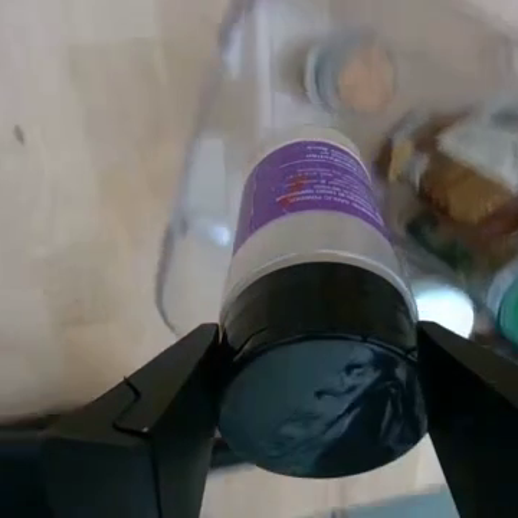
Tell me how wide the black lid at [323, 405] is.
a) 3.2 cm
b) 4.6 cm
a

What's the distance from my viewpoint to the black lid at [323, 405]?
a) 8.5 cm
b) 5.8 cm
a

